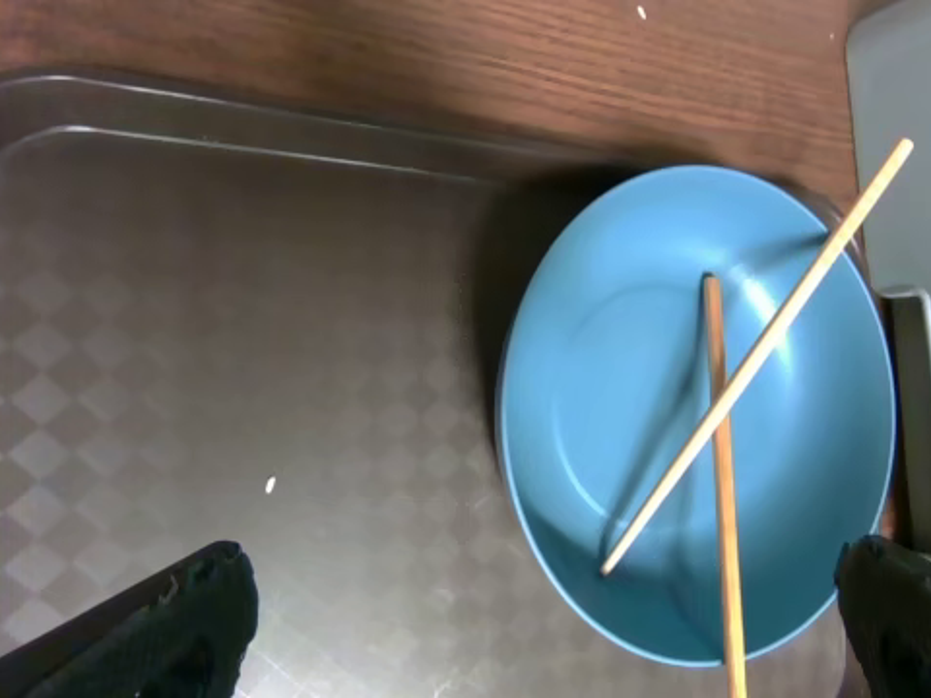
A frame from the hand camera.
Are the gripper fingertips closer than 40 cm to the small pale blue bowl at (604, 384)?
Yes
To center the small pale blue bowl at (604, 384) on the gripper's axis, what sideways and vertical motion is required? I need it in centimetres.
Right 3 cm, down 7 cm
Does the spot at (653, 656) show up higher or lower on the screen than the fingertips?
Lower
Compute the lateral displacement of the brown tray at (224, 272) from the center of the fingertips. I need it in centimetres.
Left 12 cm
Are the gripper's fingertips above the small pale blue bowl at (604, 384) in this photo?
No
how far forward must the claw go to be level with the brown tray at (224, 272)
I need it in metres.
Roughly 0.15 m
